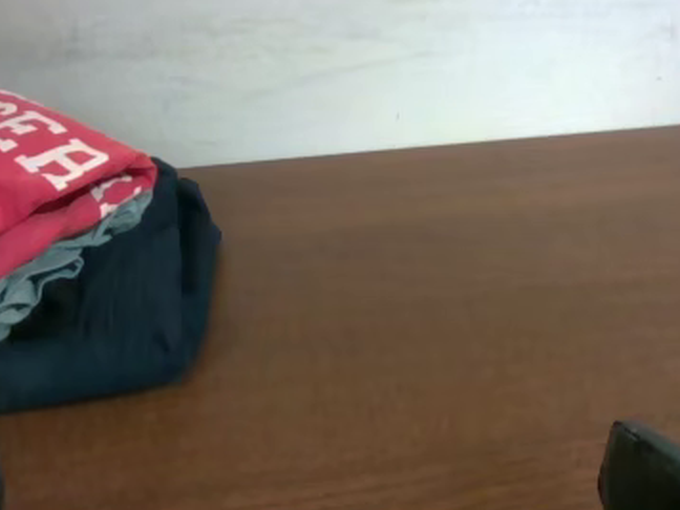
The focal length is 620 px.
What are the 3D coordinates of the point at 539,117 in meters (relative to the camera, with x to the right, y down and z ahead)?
(0.203, -0.141, 0.641)

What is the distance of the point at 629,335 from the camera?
0.381 m

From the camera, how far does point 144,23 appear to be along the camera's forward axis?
0.541 m

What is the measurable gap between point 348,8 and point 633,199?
0.973 ft

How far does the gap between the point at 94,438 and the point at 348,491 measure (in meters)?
0.135

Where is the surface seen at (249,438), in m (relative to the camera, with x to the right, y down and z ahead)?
(-0.047, 0.094, 0.318)

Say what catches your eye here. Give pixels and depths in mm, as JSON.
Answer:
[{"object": "pale blue-grey garment", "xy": [8, 302], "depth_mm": 328}, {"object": "white wall", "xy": [457, 8], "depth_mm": 571}]

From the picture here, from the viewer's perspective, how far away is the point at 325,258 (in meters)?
0.462

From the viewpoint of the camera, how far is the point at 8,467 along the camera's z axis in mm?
303

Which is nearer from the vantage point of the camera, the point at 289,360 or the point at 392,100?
the point at 289,360

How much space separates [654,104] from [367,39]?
309 millimetres

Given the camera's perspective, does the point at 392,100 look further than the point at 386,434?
Yes

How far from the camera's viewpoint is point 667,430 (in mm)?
318

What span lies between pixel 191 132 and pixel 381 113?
188 millimetres

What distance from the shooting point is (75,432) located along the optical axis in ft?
1.053

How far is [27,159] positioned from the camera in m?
0.351

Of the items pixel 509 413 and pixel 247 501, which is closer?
pixel 247 501

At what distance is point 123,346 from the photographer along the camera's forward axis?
0.330m
